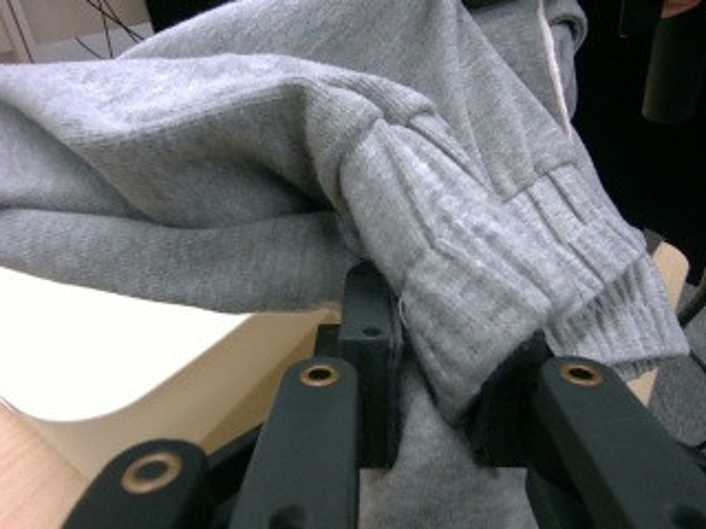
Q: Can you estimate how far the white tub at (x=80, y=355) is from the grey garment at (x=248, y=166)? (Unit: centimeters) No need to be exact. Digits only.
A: 27
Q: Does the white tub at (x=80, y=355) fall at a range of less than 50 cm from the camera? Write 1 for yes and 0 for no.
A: 1
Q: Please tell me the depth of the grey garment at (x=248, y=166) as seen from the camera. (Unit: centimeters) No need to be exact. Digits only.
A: 11
